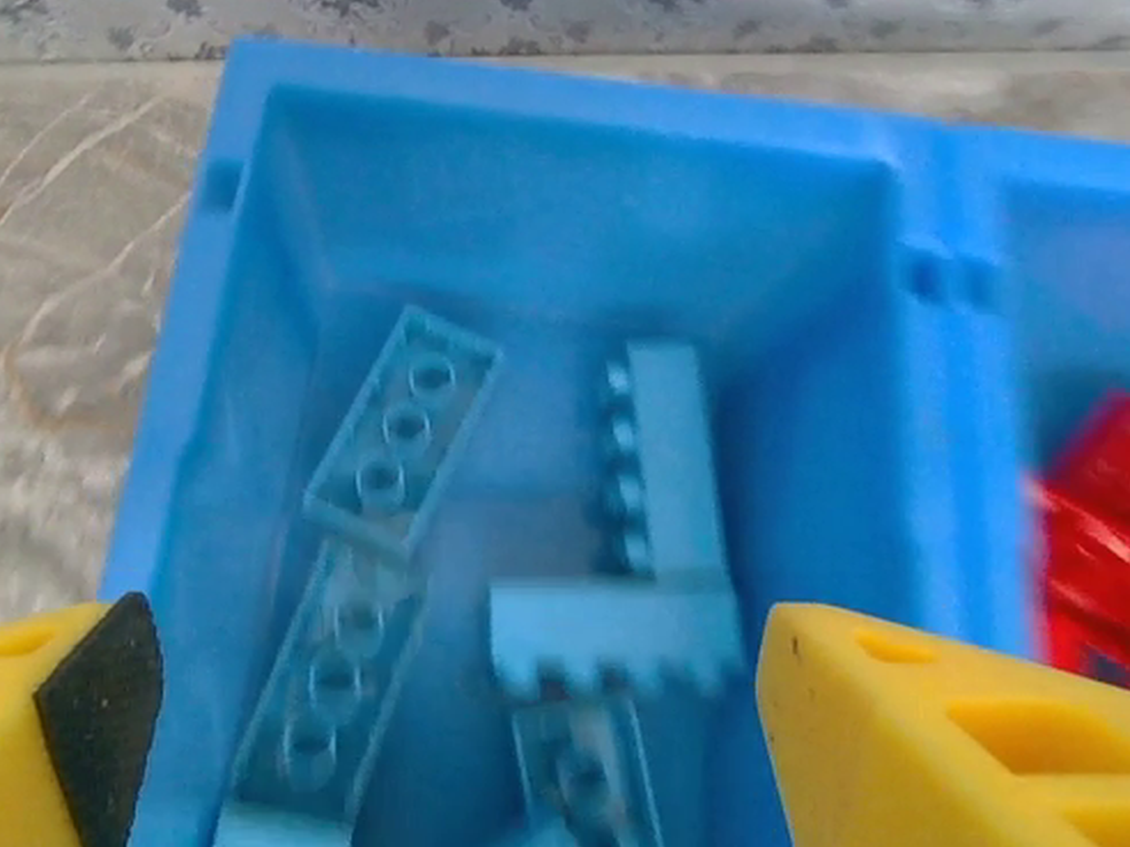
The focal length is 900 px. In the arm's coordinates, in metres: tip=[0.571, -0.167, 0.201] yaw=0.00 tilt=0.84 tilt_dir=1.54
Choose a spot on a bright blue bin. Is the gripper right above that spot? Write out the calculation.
Bright blue bin: at (573, 216)
Spot straight below the gripper: (430, 676)
Gap right in the image: about 0.033 m
Gap up in the image: about 0.105 m
Image right, in the arm's axes = (cos(yaw), sin(yaw)) = (cos(0.00), sin(0.00)) = (1.000, 0.000)
Image up, in the arm's axes = (-sin(yaw), cos(yaw)) = (0.000, 1.000)
Move = gap right * image right + gap up * image up = 0.033 * (1.000, 0.000) + 0.105 * (0.000, 1.000) = (0.033, 0.105) m
Target = tip + move = (0.571, -0.167) + (0.033, 0.105) = (0.604, -0.062) m
Length of the move = sqrt(0.033^2 + 0.105^2) = 0.110 m
Lined up (within 0.02 m)? 0.110 >= 0.02, so no
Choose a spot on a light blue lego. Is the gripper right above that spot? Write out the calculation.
Light blue lego: at (373, 487)
Spot straight below the gripper: (430, 676)
Gap right in the image: about -0.017 m
Gap up in the image: about 0.049 m
Image right, in the arm's axes = (cos(yaw), sin(yaw)) = (cos(0.00), sin(0.00)) = (1.000, 0.000)
Image up, in the arm's axes = (-sin(yaw), cos(yaw)) = (0.000, 1.000)
Move = gap right * image right + gap up * image up = -0.017 * (1.000, 0.000) + 0.049 * (0.000, 1.000) = (-0.017, 0.049) m
Target = tip + move = (0.571, -0.167) + (-0.017, 0.049) = (0.554, -0.118) m
Length of the move = sqrt((-0.017)^2 + 0.049^2) = 0.052 m
Lined up (within 0.02 m)? 0.052 >= 0.02, so no
